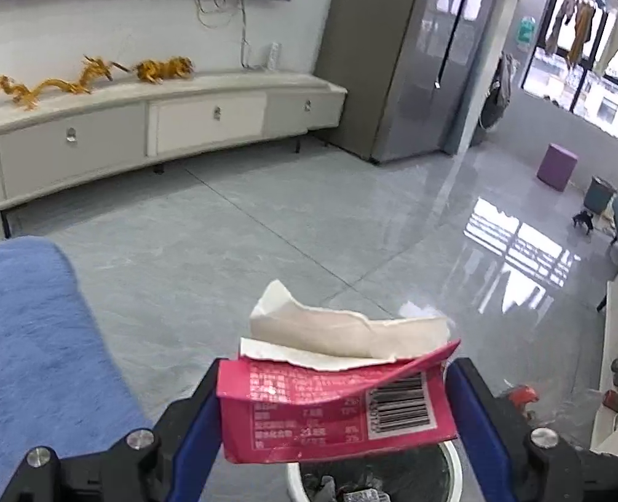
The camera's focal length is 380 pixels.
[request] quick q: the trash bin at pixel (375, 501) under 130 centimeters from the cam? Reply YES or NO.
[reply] YES
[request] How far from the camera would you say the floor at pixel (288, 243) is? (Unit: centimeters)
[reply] around 132.5 centimeters
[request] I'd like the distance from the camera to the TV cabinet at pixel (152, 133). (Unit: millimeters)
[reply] around 1314 millimeters
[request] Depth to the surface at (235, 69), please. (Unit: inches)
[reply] around 68.2 inches
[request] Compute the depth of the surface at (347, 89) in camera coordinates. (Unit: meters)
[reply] around 2.035 meters
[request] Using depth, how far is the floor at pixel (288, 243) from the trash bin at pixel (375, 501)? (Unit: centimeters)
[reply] around 92.0 centimeters
